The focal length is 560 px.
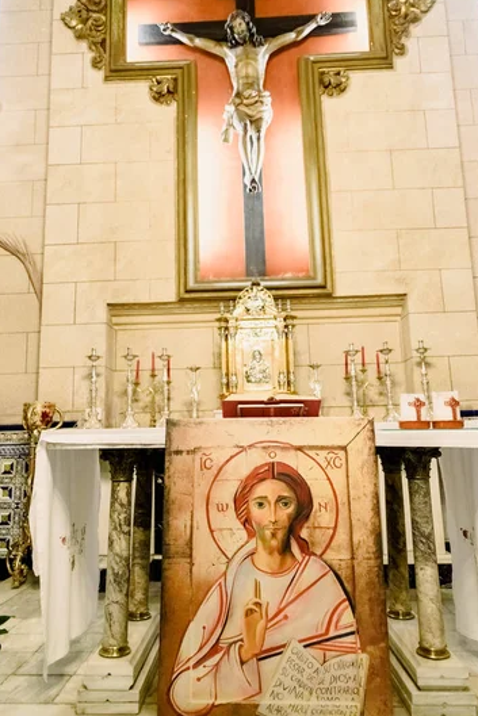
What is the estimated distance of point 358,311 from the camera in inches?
187

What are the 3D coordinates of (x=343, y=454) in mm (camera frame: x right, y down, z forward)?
(388, 357, 2113)

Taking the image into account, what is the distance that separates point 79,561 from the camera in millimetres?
2662

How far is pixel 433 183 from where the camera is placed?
479 cm

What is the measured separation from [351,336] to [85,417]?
224 cm

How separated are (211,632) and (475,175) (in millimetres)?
4566

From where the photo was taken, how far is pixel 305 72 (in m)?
5.00

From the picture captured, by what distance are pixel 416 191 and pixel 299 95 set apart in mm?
1356

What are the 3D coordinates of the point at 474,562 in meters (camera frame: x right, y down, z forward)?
(1.08, 0.94, 2.62)

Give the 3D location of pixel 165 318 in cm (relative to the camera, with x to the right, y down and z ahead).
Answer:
(-62, -34, 478)

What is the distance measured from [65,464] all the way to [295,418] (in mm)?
1089

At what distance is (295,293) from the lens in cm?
465

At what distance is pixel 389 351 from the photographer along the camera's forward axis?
4.24 meters

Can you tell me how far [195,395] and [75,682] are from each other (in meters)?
2.14

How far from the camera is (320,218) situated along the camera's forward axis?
15.6ft

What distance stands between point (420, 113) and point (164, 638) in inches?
183

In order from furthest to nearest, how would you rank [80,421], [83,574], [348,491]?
[80,421] > [83,574] > [348,491]

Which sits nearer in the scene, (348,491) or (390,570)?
(348,491)

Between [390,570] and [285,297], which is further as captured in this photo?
[285,297]

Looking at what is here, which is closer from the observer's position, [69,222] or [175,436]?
[175,436]

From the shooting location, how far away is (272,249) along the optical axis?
4776mm

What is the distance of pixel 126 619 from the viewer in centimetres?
236

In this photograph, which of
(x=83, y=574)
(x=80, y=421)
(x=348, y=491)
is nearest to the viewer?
(x=348, y=491)
